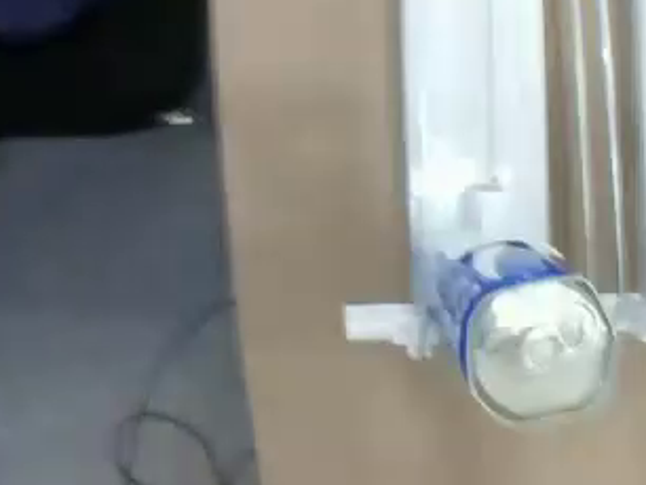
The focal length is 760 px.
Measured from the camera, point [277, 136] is 373 millimeters away.
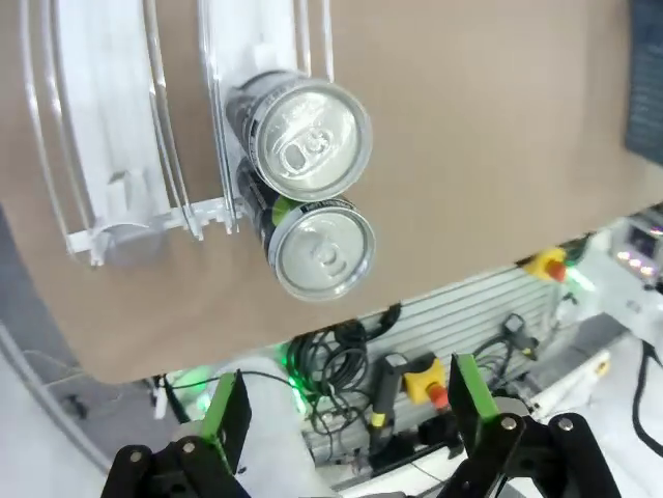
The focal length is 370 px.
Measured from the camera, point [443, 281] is 455 millimeters away.
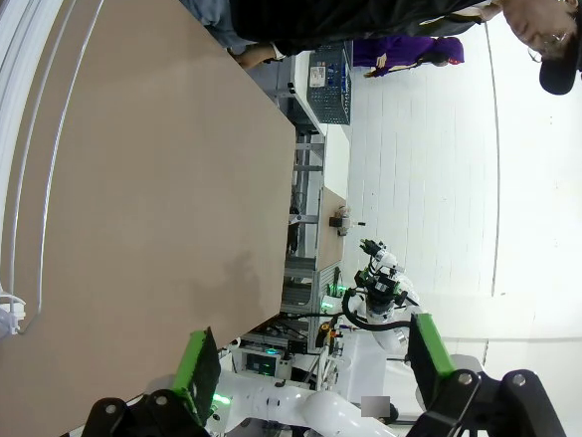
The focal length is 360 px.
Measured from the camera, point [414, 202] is 4329 millimeters away.
